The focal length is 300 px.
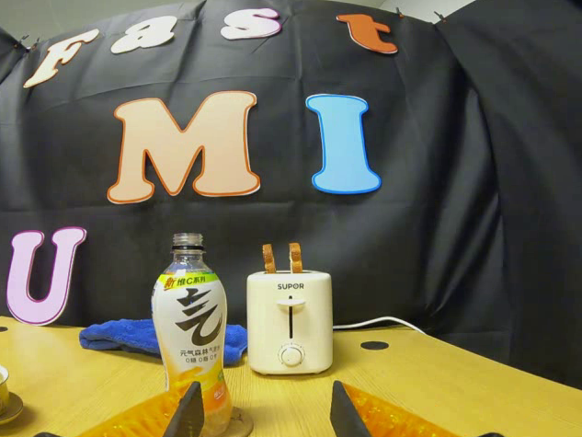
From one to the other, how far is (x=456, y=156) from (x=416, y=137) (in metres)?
0.14

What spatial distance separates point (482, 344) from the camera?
2.131 feet

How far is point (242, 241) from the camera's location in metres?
0.70

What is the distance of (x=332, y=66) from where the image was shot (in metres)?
0.78

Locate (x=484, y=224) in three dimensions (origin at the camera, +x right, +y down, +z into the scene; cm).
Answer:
(55.2, -0.1, 72.0)

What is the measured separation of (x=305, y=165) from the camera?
72.9 cm

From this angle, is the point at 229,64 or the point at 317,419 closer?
the point at 317,419

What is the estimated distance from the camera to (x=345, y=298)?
68.8 cm

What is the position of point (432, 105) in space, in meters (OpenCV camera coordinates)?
(0.427, -0.403, 0.768)

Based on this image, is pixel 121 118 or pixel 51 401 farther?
pixel 121 118

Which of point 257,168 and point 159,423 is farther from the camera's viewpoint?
point 257,168

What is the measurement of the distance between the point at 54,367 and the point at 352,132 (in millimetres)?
883

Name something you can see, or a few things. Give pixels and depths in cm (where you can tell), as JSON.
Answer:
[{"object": "coaster", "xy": [233, 432], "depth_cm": 22.0}, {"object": "water bottle", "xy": [190, 336]}, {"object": "wooden worktop", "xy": [512, 400]}]

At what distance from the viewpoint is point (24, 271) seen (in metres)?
0.60

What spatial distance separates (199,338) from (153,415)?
0.12 meters

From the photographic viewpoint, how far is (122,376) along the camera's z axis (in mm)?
342

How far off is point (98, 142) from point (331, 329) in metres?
0.80

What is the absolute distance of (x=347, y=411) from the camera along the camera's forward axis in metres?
0.10
